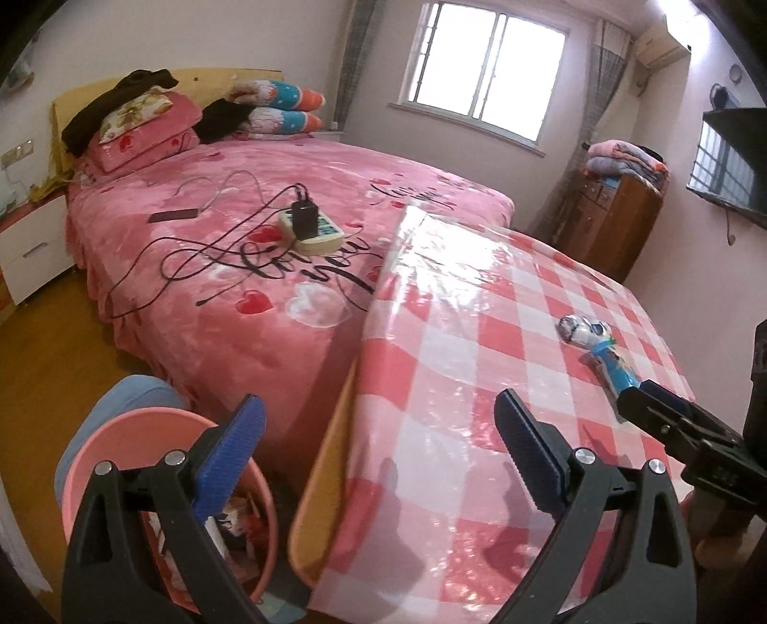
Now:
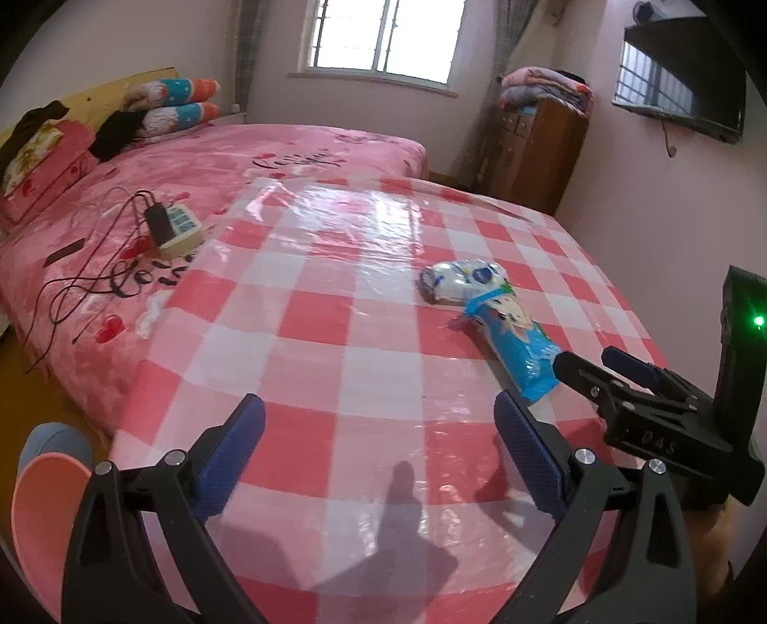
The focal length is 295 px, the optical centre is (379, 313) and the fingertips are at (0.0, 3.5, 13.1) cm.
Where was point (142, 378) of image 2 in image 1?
[383, 353]
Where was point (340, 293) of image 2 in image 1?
[511, 322]
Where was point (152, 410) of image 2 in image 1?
[398, 382]
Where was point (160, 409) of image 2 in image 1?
[406, 382]
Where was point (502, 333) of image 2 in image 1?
[616, 369]
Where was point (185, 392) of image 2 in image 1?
[421, 372]
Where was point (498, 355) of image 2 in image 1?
[611, 384]
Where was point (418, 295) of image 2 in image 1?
[558, 335]
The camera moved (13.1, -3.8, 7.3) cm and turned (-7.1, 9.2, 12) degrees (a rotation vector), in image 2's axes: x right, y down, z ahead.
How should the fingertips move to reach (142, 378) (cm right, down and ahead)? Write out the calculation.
Same point in image 1: (383, 353)
Lens distortion: too large to triangulate
Depth by eye ≈ 14.8 cm
Right of the camera ≈ -16.1 cm
Down from the camera ≈ 4.3 cm
Offset = (right, down, depth) - fingertips = (-16.1, 4.3, 14.8) - (0.0, 3.5, 13.1) = (-16.1, 0.8, 1.7) cm
Would the fingertips close on that exact spot? no
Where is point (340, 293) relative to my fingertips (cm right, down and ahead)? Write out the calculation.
Same point in image 1: (511, 322)
Lens distortion: too large to triangulate
Depth by eye ≈ 26.1 cm
Right of the camera = (x - centre x) * depth / focal length = (340 - 379) * 26.1 / 295 = -3.5 cm
Down from the camera = (y - centre y) * depth / focal length = (293 - 313) * 26.1 / 295 = -1.8 cm
Offset = (right, down, depth) - fingertips = (-3.5, -1.8, 26.1) - (0.0, 3.5, 13.1) = (-3.5, -5.3, 13.0) cm
Would the fingertips close on that exact spot? no
